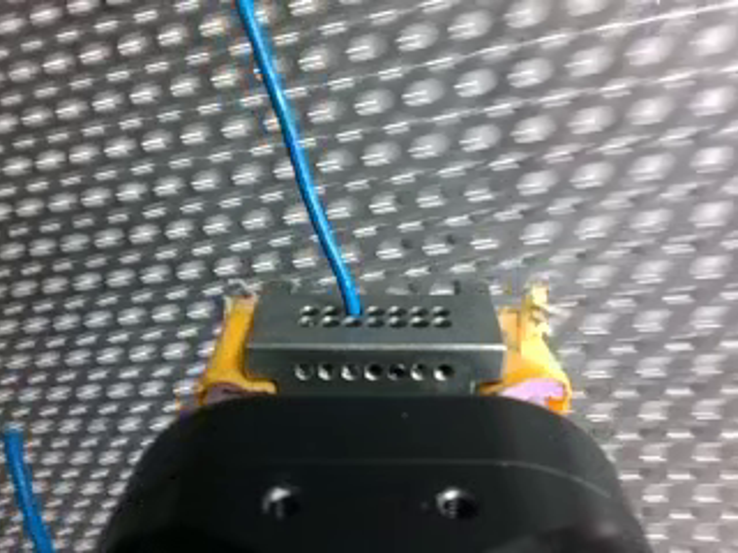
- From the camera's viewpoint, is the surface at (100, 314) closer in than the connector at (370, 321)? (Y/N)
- N
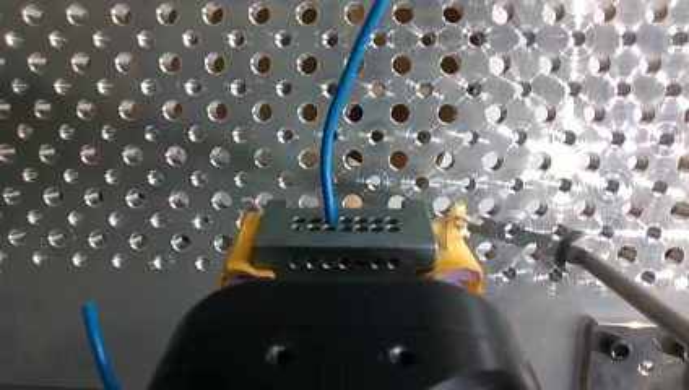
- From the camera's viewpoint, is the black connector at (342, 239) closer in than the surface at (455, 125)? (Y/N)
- Y
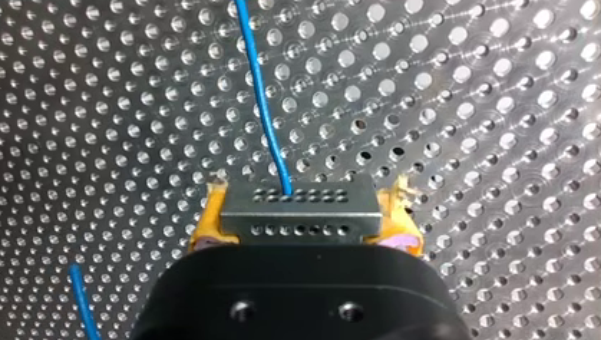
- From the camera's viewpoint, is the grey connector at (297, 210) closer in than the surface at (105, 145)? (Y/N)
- Y
